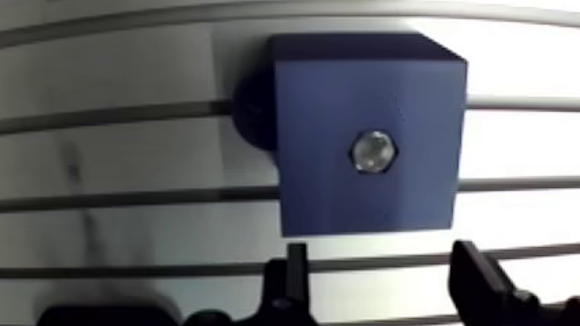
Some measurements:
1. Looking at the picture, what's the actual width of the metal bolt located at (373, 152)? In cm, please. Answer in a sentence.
From the image, the width of the metal bolt located at (373, 152) is estimated at 1.8 cm.
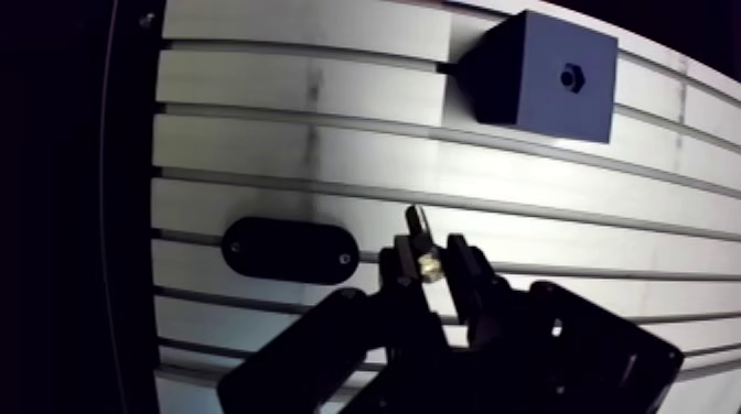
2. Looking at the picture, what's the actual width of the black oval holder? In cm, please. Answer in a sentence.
From the image, the width of the black oval holder is estimated at 4.3 cm.
